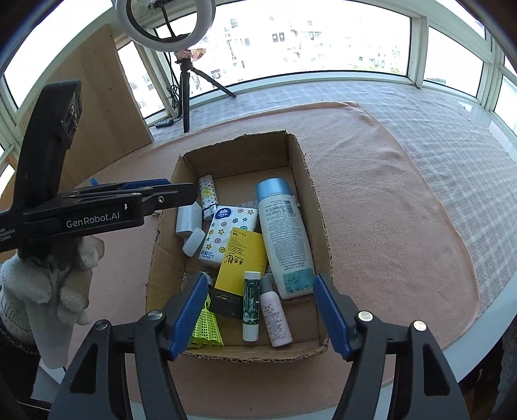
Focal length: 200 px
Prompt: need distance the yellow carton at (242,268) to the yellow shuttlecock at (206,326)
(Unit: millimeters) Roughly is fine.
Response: 69 millimeters

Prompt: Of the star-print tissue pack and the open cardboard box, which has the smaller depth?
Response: The star-print tissue pack

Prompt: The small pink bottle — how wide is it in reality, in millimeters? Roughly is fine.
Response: 20 millimeters

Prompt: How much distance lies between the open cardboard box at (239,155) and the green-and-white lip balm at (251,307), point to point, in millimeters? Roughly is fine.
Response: 210 millimeters

